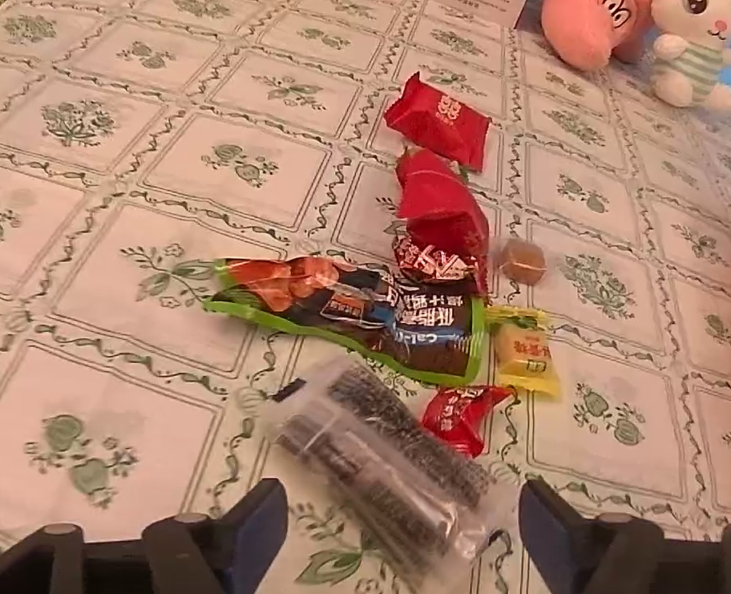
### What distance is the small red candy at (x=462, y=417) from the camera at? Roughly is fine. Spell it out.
twenty-one centimetres

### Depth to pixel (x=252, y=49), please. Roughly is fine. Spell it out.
thirty-nine centimetres

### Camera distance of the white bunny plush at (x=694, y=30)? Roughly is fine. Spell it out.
fifty centimetres

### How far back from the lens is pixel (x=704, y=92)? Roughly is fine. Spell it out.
fifty-four centimetres

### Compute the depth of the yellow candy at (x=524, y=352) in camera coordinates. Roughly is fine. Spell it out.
twenty-five centimetres

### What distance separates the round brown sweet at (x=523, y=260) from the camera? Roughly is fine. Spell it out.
twenty-nine centimetres

